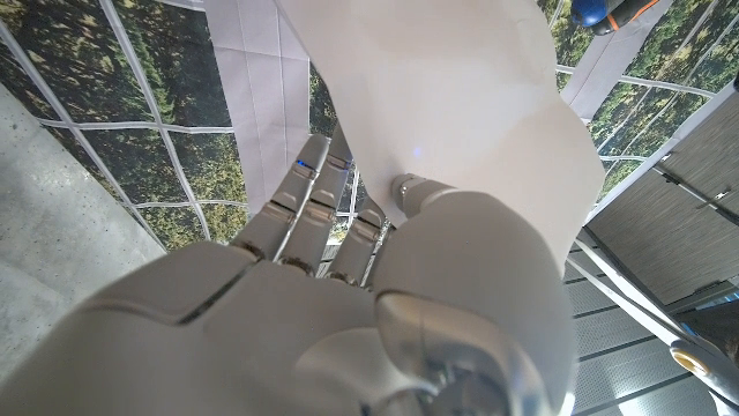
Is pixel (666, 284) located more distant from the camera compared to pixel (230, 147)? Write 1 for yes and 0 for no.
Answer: 1
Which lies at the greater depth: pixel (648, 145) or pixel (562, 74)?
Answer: pixel (648, 145)
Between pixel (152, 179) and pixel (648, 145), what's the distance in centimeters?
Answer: 138.3
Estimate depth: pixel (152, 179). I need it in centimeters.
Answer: 57.4
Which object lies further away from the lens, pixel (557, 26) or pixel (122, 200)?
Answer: pixel (122, 200)
